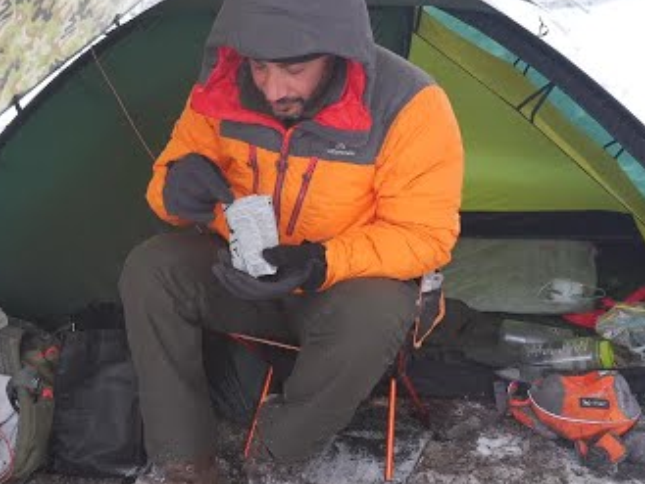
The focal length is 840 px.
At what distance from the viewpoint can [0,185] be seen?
3.13m

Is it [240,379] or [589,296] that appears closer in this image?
[240,379]

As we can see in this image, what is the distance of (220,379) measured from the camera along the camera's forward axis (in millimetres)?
2847

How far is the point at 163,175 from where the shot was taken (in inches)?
98.3

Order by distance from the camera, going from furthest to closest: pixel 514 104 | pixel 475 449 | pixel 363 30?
pixel 514 104 → pixel 475 449 → pixel 363 30

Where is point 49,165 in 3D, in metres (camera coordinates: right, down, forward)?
(-1.07, -0.30, 3.20)

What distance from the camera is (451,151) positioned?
2349 millimetres

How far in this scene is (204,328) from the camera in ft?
8.42

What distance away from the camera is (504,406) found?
9.75ft

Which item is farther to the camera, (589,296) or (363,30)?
(589,296)

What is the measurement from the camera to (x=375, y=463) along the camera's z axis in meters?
2.69

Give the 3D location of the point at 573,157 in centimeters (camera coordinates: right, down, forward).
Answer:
(99, -34, 351)

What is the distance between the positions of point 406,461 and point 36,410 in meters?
1.16

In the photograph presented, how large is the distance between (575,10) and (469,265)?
363 inches

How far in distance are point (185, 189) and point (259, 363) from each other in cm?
75

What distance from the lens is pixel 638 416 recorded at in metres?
2.77

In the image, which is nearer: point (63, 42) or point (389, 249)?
point (389, 249)

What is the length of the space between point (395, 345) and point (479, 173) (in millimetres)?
1955

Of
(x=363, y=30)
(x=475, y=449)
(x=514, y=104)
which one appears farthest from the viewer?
(x=514, y=104)

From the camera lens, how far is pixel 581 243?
403cm

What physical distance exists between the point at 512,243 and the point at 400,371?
1.66 m

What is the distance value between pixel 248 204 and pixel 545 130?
1700mm

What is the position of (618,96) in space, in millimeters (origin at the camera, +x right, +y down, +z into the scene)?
(1012, -506, 3052)
